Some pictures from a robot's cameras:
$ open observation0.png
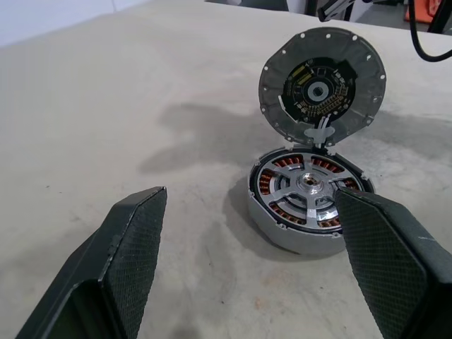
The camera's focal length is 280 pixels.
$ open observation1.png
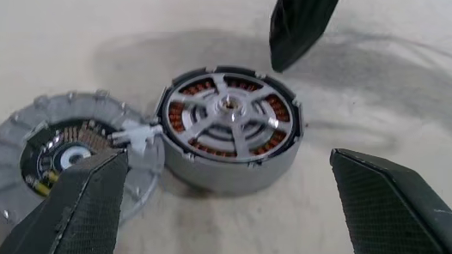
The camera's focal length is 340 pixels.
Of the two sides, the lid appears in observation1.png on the left.
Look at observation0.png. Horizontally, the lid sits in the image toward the right.
